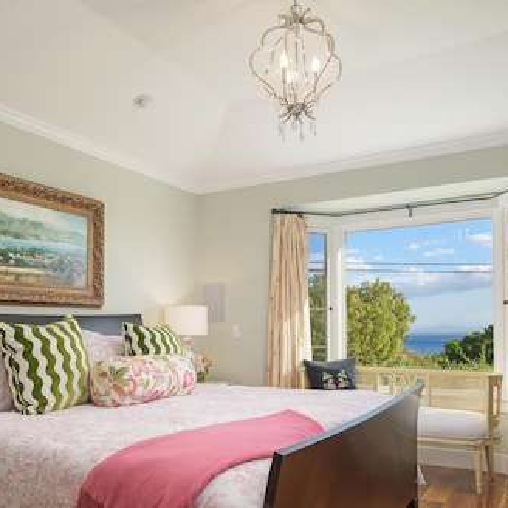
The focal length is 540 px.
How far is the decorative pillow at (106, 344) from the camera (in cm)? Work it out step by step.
Edge pixels: (85, 345), (124, 345)
Real size ≈ 26.1 cm
Size in the image = 124 − 85 = 39 px
Distance from the camera = focal length × real size / size in the image = 540 × 26.1 / 39 = 361.4 cm
